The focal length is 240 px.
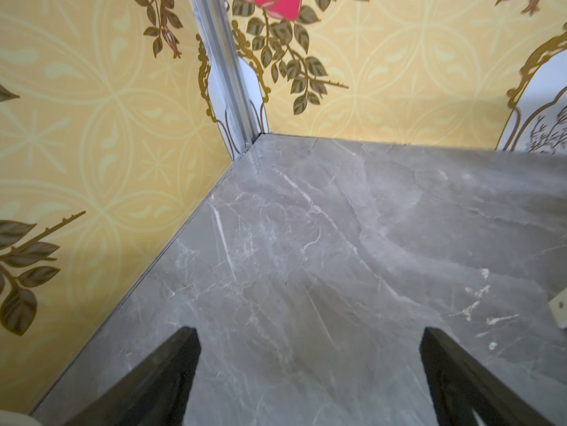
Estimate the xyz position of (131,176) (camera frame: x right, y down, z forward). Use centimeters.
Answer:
(-19.9, -4.6, 33.2)

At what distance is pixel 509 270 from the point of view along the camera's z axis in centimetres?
22.2

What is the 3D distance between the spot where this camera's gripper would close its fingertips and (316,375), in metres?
0.134

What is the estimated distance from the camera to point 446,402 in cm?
7.8

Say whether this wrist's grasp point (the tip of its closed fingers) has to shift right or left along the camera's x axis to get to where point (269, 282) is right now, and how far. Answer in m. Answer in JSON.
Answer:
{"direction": "left", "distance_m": 0.024}

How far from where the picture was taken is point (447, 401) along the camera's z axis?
7.8 centimetres

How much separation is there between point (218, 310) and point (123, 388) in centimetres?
19.7

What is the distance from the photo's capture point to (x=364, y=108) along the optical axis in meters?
0.414

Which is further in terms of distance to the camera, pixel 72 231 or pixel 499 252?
pixel 72 231

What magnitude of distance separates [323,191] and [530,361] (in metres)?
0.265

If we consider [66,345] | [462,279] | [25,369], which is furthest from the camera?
[66,345]

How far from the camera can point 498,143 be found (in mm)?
365

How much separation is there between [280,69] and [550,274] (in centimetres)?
45.7

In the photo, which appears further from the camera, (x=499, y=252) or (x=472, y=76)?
(x=472, y=76)

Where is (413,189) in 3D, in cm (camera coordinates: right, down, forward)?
(18.6, -3.2, 32.2)

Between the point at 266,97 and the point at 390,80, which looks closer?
the point at 390,80

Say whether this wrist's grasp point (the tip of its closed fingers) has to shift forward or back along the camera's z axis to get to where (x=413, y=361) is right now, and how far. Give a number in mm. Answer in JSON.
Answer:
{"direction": "forward", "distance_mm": 96}

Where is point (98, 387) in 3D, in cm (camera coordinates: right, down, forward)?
(-16.3, 14.5, 23.2)

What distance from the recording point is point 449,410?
77 mm

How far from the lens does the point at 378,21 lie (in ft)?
1.068

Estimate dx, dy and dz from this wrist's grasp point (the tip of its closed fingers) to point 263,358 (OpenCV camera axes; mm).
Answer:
(-27, 74, 123)

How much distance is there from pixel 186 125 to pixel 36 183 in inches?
7.94

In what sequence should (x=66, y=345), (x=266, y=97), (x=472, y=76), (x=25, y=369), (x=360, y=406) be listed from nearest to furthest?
(x=360, y=406)
(x=25, y=369)
(x=66, y=345)
(x=472, y=76)
(x=266, y=97)

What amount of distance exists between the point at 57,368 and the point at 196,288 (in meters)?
0.169

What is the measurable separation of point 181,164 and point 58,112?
159 mm

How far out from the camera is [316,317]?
0.764ft

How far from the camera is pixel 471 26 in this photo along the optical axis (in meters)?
0.289
